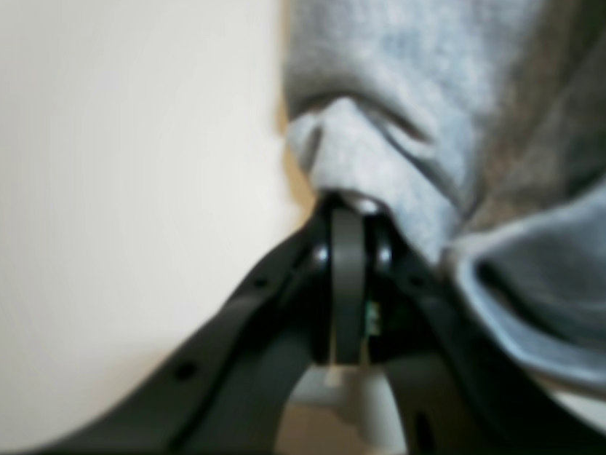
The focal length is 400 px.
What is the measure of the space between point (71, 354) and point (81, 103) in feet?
0.306

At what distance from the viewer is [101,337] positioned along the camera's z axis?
15.6 cm

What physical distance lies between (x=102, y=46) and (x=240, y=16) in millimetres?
49

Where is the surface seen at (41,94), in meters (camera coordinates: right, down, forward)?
(-0.090, -0.046, 0.149)

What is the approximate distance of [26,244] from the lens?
159 mm

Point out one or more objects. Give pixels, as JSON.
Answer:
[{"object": "T-shirt", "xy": [526, 121]}]

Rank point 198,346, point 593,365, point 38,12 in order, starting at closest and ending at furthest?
point 198,346 → point 593,365 → point 38,12

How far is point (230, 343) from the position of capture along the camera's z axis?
6.9 centimetres

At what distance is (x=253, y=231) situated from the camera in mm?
140

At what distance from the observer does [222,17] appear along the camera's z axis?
0.130m

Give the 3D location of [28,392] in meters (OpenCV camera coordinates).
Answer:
(-0.108, 0.066, 0.166)

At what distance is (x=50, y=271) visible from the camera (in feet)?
0.519

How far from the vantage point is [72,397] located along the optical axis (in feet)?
0.528

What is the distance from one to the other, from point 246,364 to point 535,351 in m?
0.083

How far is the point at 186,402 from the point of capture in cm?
5.7

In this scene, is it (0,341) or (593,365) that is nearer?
(593,365)

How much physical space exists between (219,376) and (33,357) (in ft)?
0.458

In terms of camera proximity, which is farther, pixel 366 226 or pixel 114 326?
pixel 114 326
